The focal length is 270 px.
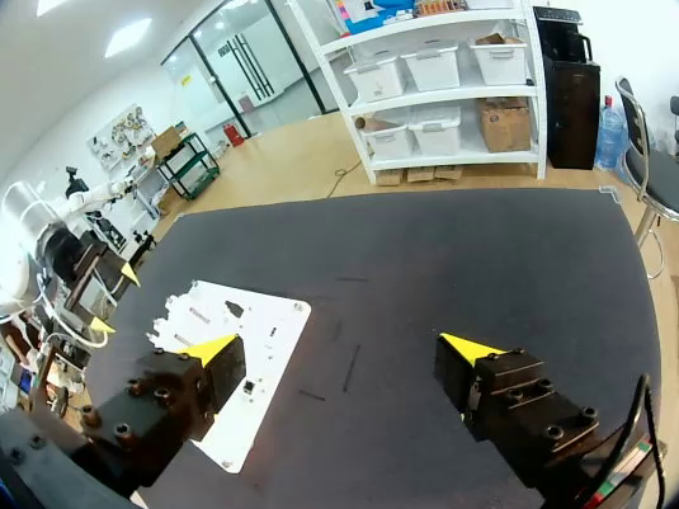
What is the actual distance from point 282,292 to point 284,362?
120 millimetres

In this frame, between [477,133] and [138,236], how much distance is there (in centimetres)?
333.4

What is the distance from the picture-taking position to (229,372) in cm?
9.7

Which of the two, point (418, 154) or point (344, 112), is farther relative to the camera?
point (418, 154)

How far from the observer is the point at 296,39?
7.924 ft

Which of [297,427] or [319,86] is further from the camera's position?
[319,86]

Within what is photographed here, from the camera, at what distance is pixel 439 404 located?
21.7cm

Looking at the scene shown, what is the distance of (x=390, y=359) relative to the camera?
0.888 feet

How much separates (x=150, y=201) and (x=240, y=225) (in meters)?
3.614

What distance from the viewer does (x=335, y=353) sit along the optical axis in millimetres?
301

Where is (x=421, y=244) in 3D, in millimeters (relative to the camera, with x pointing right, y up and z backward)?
(112, 14, -355)

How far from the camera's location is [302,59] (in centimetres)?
261.0

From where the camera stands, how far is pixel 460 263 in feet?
1.019

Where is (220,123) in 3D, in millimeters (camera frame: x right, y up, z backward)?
(-1912, 2048, -3595)

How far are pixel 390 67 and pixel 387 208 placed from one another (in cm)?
111.5

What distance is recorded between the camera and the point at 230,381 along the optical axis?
9.6 centimetres

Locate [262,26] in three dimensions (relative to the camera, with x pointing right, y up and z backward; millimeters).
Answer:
(-1000, 2807, -2315)

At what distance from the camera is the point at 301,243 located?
45.9 centimetres

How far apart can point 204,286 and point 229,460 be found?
1.120 ft

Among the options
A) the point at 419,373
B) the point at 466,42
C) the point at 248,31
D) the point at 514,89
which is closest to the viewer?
the point at 419,373

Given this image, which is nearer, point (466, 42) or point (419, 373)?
point (419, 373)

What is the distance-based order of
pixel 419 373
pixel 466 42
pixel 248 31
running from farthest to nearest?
1. pixel 248 31
2. pixel 466 42
3. pixel 419 373

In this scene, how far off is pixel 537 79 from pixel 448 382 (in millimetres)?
1448
